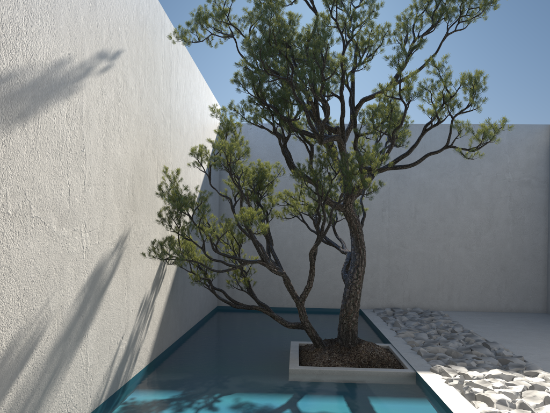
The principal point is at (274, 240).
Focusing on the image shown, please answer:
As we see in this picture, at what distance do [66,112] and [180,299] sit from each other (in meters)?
2.74

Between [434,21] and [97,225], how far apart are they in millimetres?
2817

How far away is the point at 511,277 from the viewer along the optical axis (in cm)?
697

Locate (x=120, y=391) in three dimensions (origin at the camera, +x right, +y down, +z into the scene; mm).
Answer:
(-1053, 1023, 3240)

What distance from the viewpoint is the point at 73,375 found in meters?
2.55

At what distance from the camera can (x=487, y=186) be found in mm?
6980

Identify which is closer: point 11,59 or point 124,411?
point 11,59

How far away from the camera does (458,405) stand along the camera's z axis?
118 inches

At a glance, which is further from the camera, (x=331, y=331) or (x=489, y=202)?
(x=489, y=202)

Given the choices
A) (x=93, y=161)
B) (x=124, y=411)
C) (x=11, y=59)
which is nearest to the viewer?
(x=11, y=59)

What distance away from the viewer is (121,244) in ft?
10.5

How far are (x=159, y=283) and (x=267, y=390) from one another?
4.56ft

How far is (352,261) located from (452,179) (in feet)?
11.8

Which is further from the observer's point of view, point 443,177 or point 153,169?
point 443,177

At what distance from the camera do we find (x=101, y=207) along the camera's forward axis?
2.88 m

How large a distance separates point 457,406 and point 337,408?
2.45 ft

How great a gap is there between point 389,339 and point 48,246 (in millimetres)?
3643

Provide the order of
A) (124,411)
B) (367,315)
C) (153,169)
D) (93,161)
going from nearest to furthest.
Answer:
(93,161) < (124,411) < (153,169) < (367,315)

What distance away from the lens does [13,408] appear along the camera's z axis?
6.58 ft

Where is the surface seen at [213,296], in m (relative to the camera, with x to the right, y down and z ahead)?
(-0.88, 0.79, 6.81)

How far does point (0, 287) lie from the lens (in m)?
1.91

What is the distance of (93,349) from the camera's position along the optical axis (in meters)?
2.80

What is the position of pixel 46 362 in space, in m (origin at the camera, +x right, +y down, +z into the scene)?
(-1.09, 0.58, 2.27)
